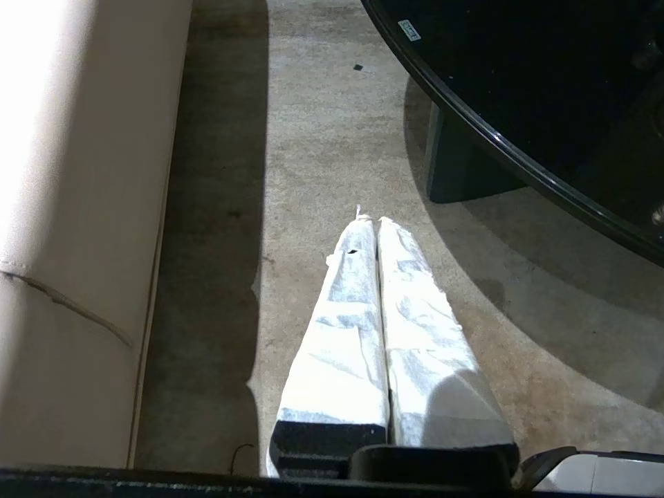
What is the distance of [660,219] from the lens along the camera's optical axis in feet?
1.007

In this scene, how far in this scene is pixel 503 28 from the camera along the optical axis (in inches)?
15.38

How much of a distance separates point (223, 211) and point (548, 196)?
58.3 centimetres

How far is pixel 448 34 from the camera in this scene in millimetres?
382

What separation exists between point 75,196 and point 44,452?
19.6 cm

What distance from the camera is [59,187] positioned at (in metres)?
0.346

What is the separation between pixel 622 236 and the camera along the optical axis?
0.998ft

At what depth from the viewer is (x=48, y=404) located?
321 millimetres

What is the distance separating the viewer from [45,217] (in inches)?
13.10

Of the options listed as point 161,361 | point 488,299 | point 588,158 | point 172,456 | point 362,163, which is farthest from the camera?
point 362,163

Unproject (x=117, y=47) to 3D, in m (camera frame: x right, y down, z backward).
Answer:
(-0.219, -0.206, -0.457)

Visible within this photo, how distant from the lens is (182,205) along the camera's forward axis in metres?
0.794

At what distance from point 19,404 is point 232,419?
0.388 metres

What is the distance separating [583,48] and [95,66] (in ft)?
1.415

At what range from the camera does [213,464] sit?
61.4 cm

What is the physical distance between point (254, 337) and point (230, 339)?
0.036 metres

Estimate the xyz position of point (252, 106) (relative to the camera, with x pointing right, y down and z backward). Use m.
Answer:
(-0.160, -0.285, -0.898)

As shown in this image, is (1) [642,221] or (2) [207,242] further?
(2) [207,242]

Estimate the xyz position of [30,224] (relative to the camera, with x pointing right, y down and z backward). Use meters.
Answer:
(-0.219, -0.018, -0.322)

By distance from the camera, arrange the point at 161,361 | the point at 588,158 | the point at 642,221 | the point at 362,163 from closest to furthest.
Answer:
the point at 642,221, the point at 588,158, the point at 161,361, the point at 362,163

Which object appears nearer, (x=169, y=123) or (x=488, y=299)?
(x=169, y=123)

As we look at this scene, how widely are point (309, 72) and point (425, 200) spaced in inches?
14.93
